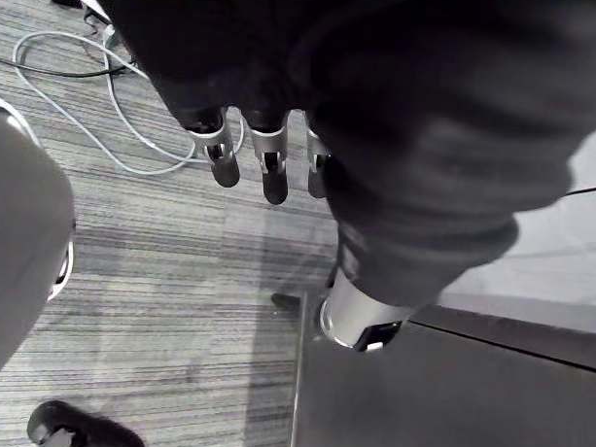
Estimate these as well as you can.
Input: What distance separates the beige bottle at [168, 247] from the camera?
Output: Not in this picture
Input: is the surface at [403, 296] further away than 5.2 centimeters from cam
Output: Yes
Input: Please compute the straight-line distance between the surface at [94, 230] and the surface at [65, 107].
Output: 22.1 centimeters
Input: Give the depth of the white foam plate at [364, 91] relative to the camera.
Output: Not found
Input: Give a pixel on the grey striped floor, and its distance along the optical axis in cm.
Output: [185, 275], 56.4 centimeters
